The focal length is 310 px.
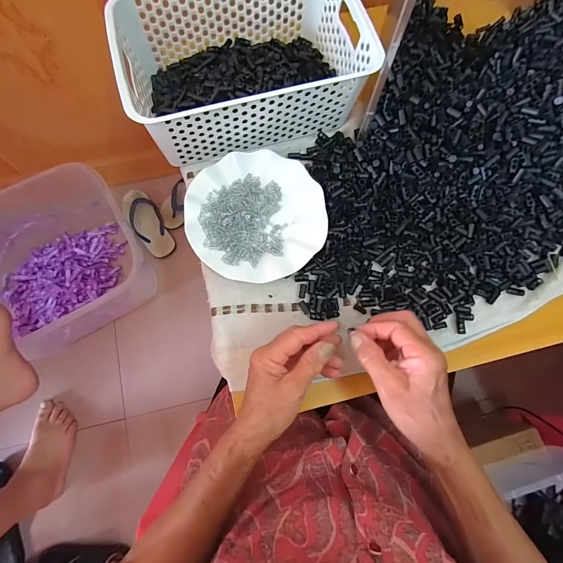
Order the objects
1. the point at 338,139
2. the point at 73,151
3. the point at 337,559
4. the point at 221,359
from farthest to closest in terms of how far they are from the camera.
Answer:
the point at 73,151, the point at 338,139, the point at 221,359, the point at 337,559

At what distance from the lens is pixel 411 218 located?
17.01 inches

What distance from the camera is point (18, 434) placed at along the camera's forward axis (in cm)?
80.8

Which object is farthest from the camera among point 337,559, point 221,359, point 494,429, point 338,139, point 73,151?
point 494,429

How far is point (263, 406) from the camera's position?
0.980 ft

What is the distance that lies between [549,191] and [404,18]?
0.970 ft

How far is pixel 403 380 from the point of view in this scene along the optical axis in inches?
11.95

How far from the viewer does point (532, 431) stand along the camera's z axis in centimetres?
67.1

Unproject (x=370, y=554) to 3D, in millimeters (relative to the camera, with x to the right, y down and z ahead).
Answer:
(72, 226, 277)

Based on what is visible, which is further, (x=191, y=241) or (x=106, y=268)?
(x=106, y=268)

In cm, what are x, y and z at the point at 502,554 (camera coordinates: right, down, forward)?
(19.0, 23.6, 29.8)

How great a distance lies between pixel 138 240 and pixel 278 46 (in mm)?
623

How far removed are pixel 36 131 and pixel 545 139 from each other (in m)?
0.944

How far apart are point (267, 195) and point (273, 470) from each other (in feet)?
1.120

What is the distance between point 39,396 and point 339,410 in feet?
2.928

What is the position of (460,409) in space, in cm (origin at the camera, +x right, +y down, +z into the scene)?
(48.9, 35.1, 92.2)

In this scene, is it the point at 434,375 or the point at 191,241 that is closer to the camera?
the point at 434,375

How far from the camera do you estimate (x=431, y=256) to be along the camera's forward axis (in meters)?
0.428

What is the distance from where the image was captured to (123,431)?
0.810m

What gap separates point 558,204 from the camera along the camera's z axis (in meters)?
0.447

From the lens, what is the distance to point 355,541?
0.935 ft

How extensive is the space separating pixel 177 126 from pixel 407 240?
32.3 cm

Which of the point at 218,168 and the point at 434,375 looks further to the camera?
the point at 218,168
